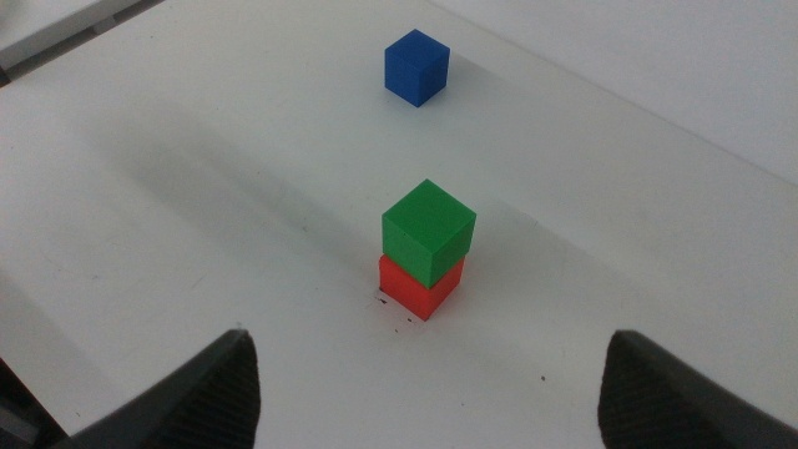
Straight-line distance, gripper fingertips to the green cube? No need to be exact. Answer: 0.28m.
